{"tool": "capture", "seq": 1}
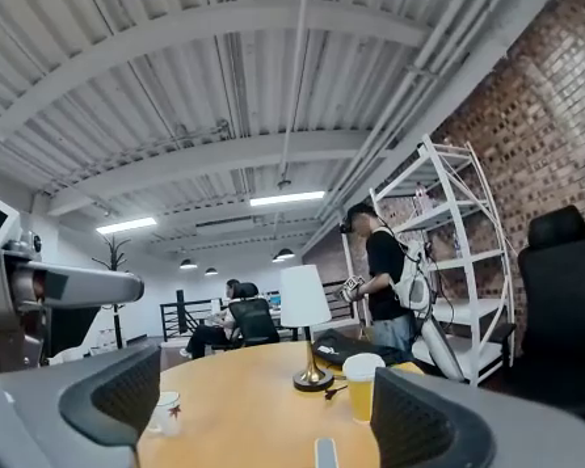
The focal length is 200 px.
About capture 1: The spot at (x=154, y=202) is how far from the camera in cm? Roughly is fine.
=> 312
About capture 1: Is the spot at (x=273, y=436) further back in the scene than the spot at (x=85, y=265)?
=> no
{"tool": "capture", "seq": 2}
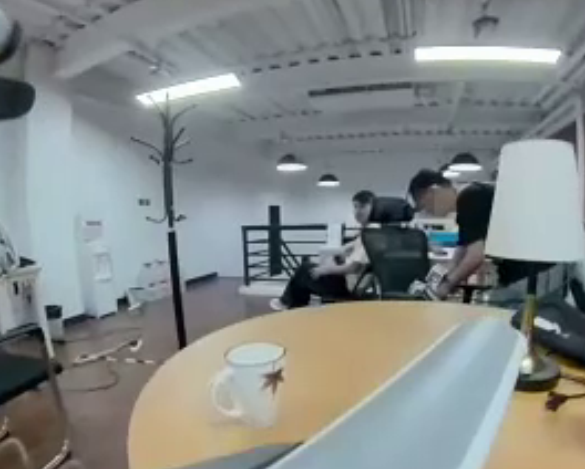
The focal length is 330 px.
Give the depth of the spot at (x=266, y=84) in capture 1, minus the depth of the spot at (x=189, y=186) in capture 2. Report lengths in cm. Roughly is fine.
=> -352
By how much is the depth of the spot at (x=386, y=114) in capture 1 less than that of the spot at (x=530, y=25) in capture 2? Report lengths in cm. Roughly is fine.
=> 55
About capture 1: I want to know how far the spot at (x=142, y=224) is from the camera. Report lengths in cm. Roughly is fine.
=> 259
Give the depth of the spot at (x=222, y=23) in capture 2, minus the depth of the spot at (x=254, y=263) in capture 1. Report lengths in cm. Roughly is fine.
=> -170
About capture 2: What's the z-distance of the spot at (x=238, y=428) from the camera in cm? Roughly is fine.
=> 37
